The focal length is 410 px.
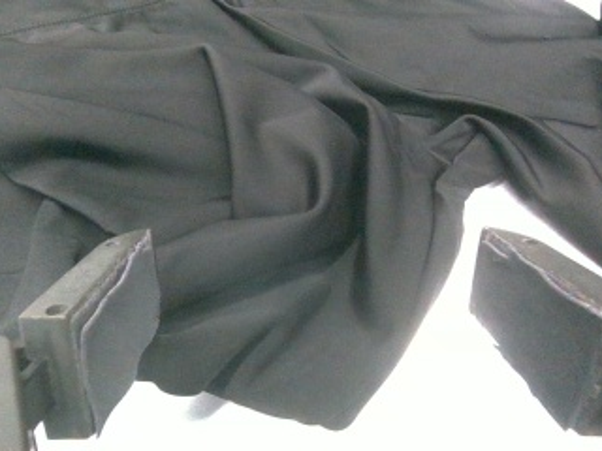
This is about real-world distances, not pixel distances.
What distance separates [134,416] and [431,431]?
0.311 feet

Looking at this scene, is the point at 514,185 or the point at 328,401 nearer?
the point at 328,401

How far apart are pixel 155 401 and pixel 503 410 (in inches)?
4.61

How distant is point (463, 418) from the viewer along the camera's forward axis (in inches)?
5.55

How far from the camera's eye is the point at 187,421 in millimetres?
120

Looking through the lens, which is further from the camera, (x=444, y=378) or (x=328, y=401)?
(x=444, y=378)

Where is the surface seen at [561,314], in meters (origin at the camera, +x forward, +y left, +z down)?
(0.071, -0.044, 0.015)

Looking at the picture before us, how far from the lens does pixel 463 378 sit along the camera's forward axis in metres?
0.15

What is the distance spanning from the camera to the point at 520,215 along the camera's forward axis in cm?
18.7

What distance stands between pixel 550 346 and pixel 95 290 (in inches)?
3.11

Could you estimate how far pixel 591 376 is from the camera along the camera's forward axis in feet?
0.22

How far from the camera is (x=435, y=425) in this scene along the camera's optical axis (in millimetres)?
138

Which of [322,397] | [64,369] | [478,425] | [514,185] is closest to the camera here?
[64,369]

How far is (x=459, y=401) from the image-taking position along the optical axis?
144 mm

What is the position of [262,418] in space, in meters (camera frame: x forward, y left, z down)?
(0.112, 0.011, 0.054)

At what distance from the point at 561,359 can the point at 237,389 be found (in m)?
0.07

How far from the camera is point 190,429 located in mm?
120
